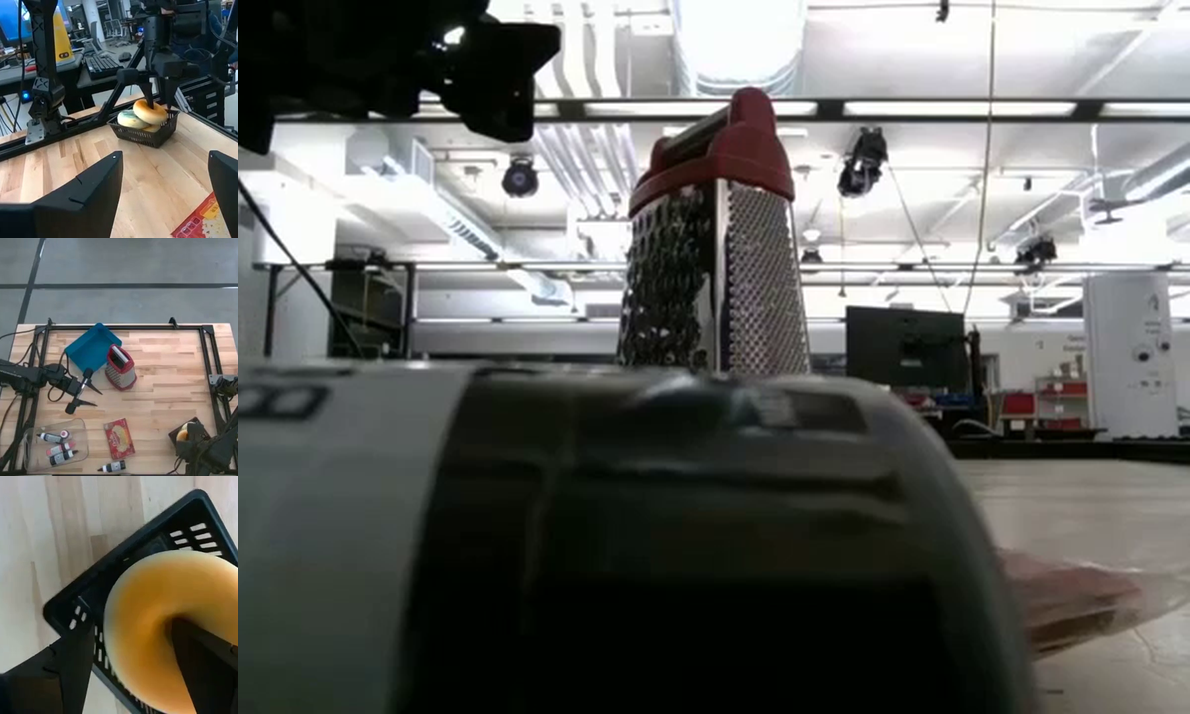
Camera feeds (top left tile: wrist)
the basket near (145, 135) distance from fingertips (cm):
38
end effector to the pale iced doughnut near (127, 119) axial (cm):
38
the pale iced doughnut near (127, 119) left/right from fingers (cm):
6 to the left
